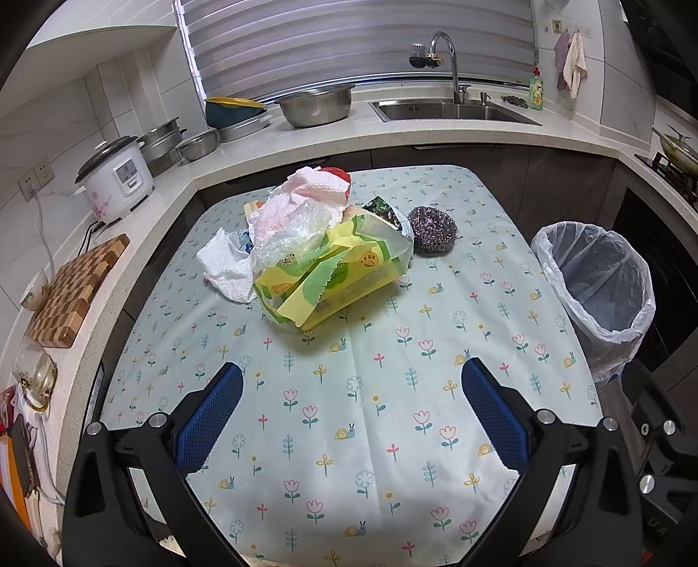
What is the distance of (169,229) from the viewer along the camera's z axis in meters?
0.529

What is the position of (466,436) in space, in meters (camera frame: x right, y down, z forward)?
(0.107, 0.140, 0.201)

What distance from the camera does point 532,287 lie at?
0.968 ft

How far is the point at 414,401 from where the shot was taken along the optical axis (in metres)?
0.236

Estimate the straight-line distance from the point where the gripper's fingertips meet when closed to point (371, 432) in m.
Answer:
0.139

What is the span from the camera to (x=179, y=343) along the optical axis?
0.331 meters

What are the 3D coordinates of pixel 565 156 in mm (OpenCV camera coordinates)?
(724, -428, 611)

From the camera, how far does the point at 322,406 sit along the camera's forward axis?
24.7 centimetres

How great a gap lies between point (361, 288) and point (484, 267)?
17.2 cm

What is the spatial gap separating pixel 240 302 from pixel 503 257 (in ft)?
1.258

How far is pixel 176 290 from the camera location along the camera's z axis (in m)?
0.421

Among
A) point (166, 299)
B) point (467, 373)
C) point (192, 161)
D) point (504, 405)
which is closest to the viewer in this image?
point (504, 405)

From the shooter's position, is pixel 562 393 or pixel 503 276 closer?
pixel 562 393

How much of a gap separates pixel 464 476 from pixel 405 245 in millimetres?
235

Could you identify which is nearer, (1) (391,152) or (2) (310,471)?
(2) (310,471)

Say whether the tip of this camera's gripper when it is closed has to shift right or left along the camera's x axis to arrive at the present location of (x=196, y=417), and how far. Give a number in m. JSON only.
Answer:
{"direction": "left", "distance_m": 0.052}

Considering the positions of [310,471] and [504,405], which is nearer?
[504,405]

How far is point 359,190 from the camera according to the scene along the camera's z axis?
0.527 meters

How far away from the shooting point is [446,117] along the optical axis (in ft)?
3.137

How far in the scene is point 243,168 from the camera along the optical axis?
63.2 cm

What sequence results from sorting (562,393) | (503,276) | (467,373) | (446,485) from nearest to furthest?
(467,373) → (446,485) → (562,393) → (503,276)

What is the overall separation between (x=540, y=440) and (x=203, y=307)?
1.400 ft

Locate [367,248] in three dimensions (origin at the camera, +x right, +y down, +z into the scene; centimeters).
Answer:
(1.5, -3.1, 23.8)

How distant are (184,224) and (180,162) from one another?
0.512 metres

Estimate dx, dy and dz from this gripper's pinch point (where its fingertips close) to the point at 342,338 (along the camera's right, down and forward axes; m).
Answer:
(-0.009, 0.027, 0.169)

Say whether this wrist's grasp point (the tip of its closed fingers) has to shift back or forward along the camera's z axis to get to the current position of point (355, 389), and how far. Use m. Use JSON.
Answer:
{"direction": "forward", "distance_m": 0.125}

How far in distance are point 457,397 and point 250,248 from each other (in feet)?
1.084
